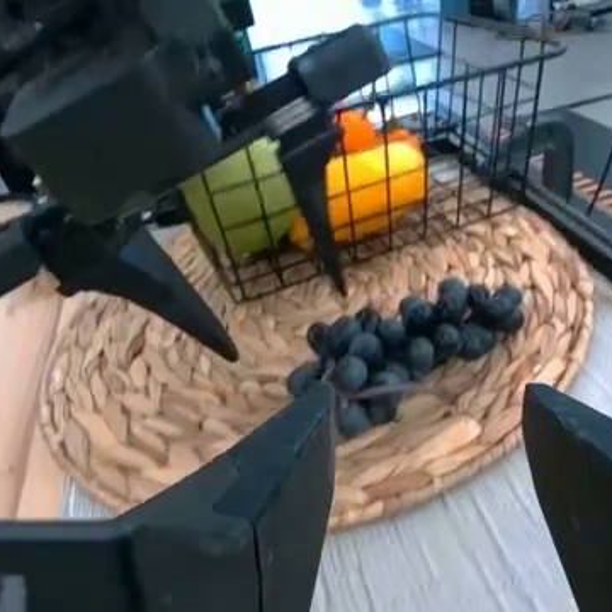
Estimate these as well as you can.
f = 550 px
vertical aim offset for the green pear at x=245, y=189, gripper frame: up 0.5 centimetres
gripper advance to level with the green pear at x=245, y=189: 24.7 centimetres
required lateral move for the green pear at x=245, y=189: left
